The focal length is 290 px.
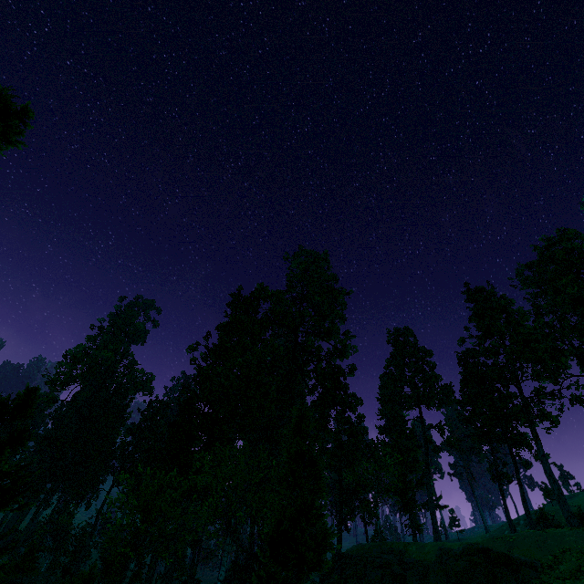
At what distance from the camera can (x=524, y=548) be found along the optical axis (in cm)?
2422

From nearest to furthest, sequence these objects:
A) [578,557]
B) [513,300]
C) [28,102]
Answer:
[28,102], [578,557], [513,300]

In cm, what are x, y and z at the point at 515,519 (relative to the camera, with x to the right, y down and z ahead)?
(3584, 3657, 4691)

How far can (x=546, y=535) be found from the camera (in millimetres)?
24328

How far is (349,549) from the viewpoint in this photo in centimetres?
4000

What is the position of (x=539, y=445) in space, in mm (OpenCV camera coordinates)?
(26288, 16315, 30984)

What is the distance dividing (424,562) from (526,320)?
31897mm

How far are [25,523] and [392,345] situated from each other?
104841 millimetres

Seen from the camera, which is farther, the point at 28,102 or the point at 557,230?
the point at 557,230

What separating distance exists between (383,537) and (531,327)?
53.3 m

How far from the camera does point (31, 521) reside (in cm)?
4325

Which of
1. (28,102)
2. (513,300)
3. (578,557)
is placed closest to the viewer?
(28,102)

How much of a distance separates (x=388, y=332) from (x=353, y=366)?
13.2 m

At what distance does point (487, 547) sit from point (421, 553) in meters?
10.1

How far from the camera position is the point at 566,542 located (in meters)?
23.0

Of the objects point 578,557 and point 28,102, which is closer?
point 28,102

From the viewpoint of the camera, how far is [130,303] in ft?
250

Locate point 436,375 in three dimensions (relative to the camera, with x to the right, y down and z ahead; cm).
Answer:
(2207, 1274, 4456)

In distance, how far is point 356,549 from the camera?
38.2 m

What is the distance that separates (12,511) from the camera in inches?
621

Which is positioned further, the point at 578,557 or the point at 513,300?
the point at 513,300

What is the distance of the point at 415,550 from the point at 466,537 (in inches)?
2096

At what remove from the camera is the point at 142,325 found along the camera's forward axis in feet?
242
